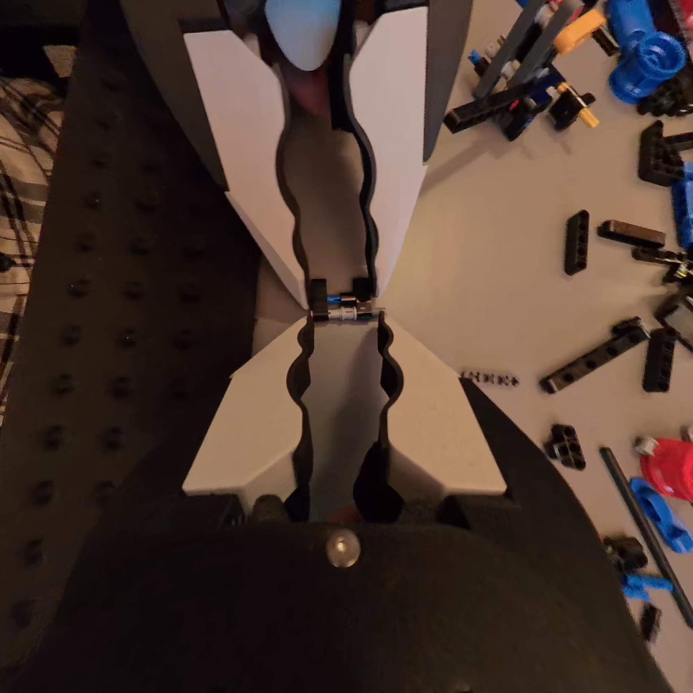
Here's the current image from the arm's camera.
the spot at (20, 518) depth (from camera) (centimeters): 11.4
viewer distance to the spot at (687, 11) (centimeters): 20.6
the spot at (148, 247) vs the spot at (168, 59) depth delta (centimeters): 5.1
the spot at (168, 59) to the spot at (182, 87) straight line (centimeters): 0.6
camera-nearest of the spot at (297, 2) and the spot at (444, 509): spot at (444, 509)
